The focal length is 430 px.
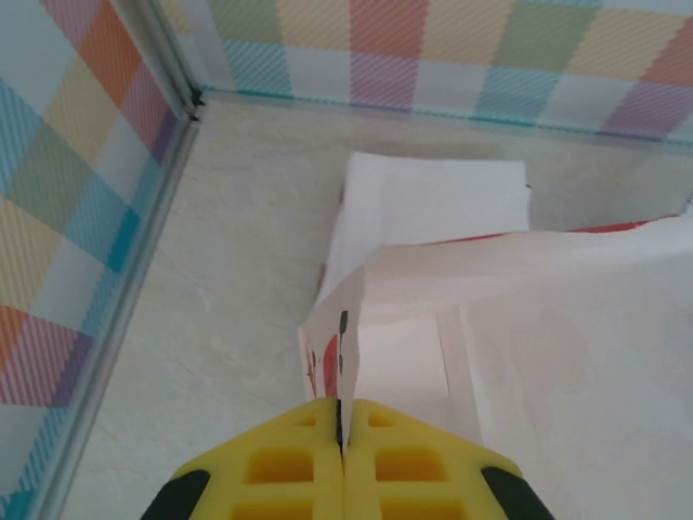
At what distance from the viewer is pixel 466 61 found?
52.3 cm

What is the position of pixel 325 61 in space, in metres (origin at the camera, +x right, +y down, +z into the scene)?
(-0.020, -0.265, 0.560)

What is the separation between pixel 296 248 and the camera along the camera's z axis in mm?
525

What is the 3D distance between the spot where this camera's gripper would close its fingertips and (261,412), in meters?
0.394

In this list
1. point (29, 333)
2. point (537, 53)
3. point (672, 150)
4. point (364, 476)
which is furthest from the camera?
point (672, 150)

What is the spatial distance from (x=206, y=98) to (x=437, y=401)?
0.547 m

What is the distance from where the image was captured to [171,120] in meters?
0.650

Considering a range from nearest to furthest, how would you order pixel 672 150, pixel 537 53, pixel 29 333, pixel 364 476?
pixel 364 476
pixel 29 333
pixel 537 53
pixel 672 150

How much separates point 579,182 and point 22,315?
2.159 feet

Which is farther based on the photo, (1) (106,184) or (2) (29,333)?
(1) (106,184)

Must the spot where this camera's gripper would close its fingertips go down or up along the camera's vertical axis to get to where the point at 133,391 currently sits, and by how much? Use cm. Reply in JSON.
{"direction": "down", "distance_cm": 10.9}

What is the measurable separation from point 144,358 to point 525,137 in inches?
22.22

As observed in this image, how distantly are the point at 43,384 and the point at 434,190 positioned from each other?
482mm

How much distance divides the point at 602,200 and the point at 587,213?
0.096ft

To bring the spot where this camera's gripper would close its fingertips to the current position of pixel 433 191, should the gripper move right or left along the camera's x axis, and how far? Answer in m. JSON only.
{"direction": "right", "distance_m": 0.104}

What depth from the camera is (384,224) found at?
0.466 m

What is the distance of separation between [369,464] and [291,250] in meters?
0.467

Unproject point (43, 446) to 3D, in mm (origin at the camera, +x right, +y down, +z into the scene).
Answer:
(-335, 209, 475)

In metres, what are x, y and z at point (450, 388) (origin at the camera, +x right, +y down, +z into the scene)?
(0.085, 0.098, 0.328)

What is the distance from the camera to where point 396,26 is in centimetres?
49.6

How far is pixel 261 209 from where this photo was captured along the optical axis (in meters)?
0.547

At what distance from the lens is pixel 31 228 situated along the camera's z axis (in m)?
0.414

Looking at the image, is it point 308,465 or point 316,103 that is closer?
point 308,465

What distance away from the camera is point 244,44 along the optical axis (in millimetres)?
559

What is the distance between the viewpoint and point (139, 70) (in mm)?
552

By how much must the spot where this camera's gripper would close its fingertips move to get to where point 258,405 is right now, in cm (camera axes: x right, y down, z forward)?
(-8.9, 12.1, 36.5)

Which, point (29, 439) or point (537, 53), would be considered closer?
point (29, 439)
